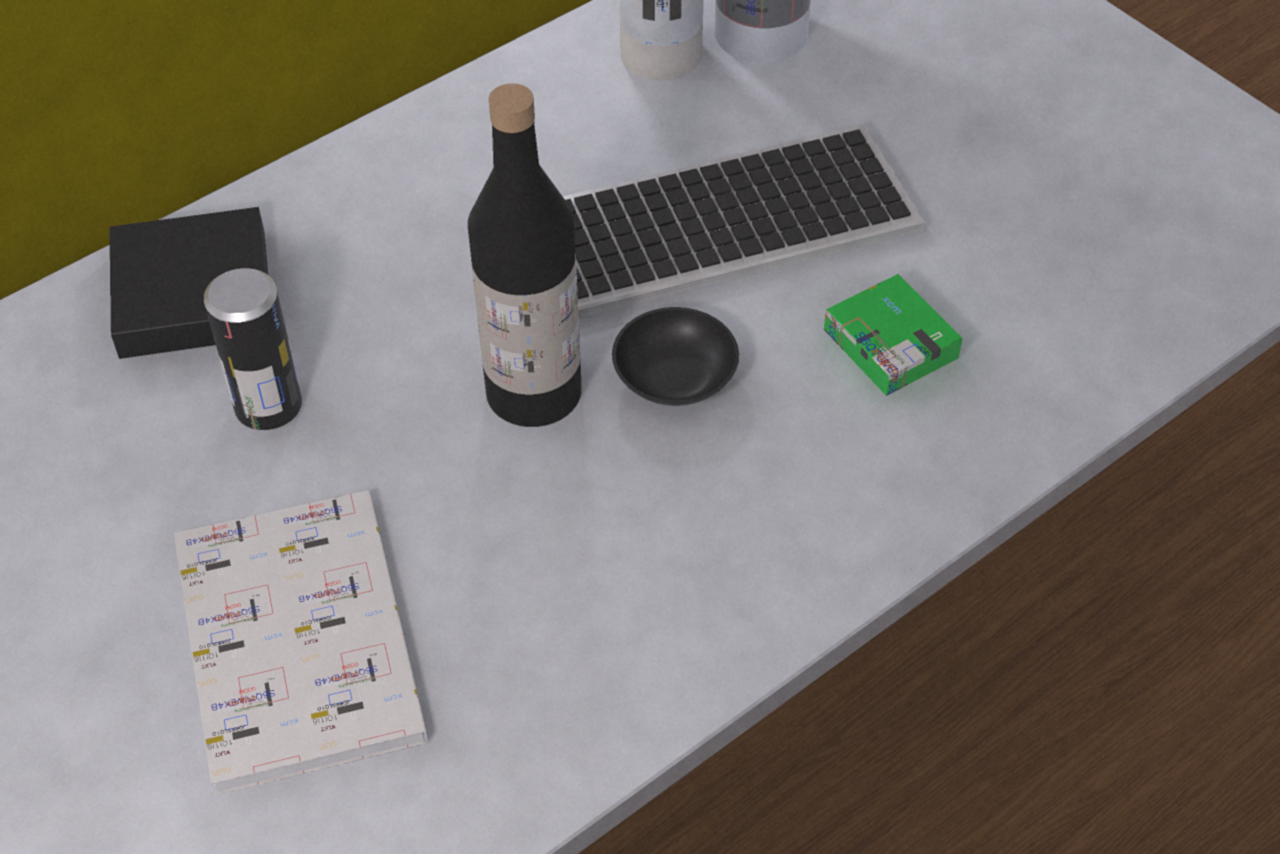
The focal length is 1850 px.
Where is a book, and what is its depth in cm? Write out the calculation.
Location: (296, 642)
Opposite edges: (193, 664), (398, 617)
Size in the image = √((398 - 193)² + (664 - 617)²) = 210 px
Real size ≈ 14.5 cm
Distance from the camera = focal length · real size / size in the image = 1850 · 14.5 / 210 = 127.7 cm
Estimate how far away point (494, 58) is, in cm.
171.4
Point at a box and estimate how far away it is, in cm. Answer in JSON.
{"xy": [176, 276], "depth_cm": 149.9}
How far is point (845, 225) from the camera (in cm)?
155.1
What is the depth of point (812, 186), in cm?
158.1
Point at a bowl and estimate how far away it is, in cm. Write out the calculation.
Location: (675, 355)
Opposite edges: (612, 356), (738, 356)
Size in the image = 738 - 612 = 126 px
Real size ≈ 9.9 cm
Distance from the camera = focal length · real size / size in the image = 1850 · 9.9 / 126 = 145.4 cm
